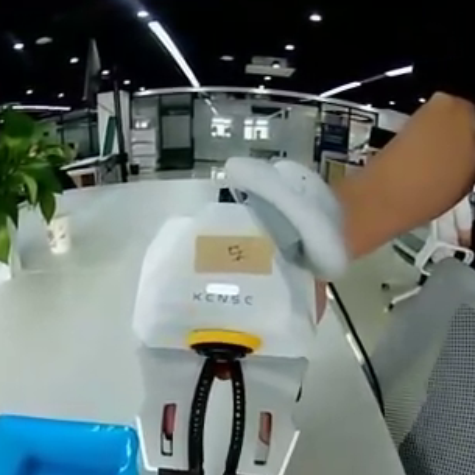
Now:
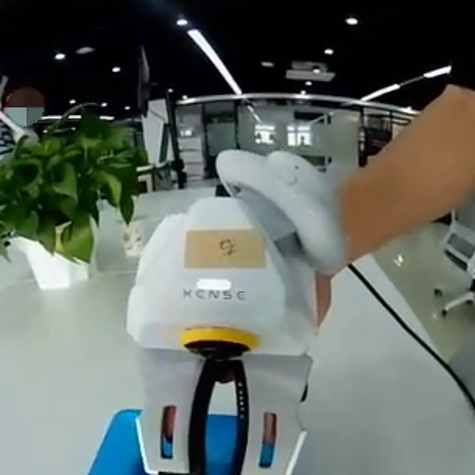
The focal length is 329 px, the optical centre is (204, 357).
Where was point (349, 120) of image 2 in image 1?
[307, 116]
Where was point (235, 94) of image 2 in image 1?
[193, 87]
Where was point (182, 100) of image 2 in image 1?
[140, 92]
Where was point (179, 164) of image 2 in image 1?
[123, 157]
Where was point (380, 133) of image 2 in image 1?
[338, 129]
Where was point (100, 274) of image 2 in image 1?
[22, 274]
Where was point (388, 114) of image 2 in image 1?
[347, 111]
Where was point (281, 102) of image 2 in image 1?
[239, 95]
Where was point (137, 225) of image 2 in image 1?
[61, 222]
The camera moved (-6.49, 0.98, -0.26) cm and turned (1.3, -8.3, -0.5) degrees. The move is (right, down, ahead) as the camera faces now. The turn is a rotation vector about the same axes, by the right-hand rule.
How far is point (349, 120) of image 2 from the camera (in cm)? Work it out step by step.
Match in image 1: (307, 116)
Lens distortion: too large to triangulate
Depth ~ 418.1 cm
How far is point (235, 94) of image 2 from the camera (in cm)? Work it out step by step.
Match in image 1: (193, 87)
Lens distortion: too large to triangulate
Depth ~ 430.2 cm
